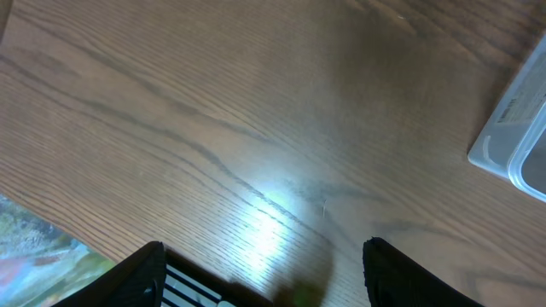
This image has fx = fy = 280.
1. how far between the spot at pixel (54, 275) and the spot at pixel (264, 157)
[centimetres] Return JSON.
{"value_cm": 50.3}
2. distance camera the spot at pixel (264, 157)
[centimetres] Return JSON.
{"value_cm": 34.7}
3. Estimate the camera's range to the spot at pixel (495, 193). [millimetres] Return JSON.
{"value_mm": 307}
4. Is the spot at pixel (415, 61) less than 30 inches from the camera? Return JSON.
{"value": true}
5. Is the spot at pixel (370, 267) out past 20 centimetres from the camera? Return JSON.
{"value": false}
